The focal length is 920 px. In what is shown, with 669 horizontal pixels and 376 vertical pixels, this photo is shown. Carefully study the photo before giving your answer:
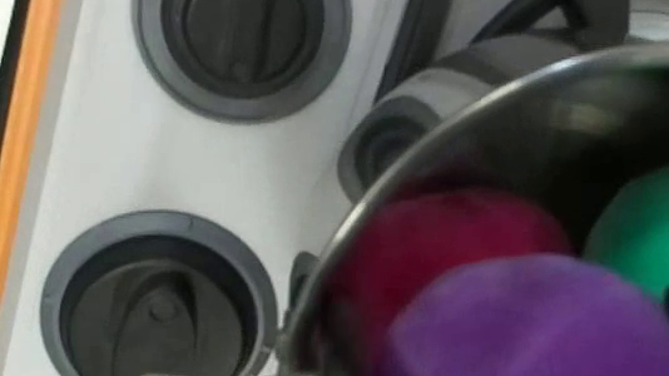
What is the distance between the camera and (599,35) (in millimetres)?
203

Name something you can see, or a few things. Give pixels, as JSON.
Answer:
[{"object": "magenta ball", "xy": [455, 236]}]

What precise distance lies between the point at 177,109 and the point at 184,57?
0.047ft

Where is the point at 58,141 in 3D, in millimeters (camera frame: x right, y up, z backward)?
(-65, 11, -221)

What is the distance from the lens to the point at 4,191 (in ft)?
0.76

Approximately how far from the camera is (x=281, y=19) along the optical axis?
0.21 m

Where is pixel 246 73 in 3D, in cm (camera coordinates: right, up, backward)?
(-2.0, 2.6, -21.1)

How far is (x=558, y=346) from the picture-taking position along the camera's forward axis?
0.410 feet

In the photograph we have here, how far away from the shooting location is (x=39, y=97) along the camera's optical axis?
0.722ft

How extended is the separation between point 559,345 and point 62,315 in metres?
0.14

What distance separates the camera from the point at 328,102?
217 millimetres

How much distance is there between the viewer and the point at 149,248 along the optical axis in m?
0.22

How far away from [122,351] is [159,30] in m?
0.08

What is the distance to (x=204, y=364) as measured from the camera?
0.754 ft

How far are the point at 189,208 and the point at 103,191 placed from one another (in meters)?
0.02
